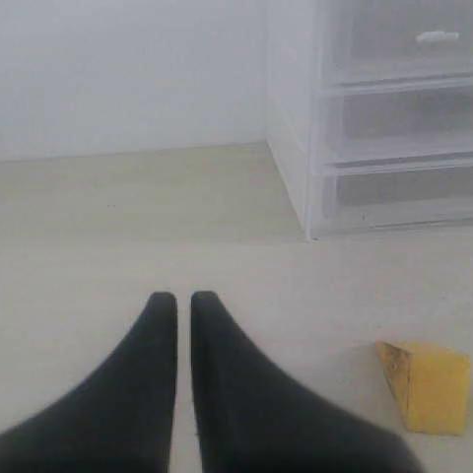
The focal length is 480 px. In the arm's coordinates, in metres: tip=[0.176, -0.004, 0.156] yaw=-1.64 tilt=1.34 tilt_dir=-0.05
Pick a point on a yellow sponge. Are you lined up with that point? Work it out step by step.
Yellow sponge: at (428, 374)
Spot straight below the gripper: below the image
Gap right in the image ≈ 0.129 m
Gap up in the image ≈ 0.101 m
Image right, in the arm's axes = (cos(yaw), sin(yaw)) = (cos(-1.64), sin(-1.64)) = (-0.069, -0.998)
Image up, in the arm's axes = (-sin(yaw), cos(yaw)) = (0.998, -0.069)
Move = gap right · image right + gap up · image up = 0.129 · (-0.069, -0.998) + 0.101 · (0.998, -0.069) = (0.092, -0.136) m
Target = tip + move = (0.176, -0.004) + (0.092, -0.136) = (0.268, -0.140) m
Distance to move = √(0.092² + (-0.136)²) = 0.164 m
Lined up (within 0.02 m)? 0.164 ≥ 0.02, so no
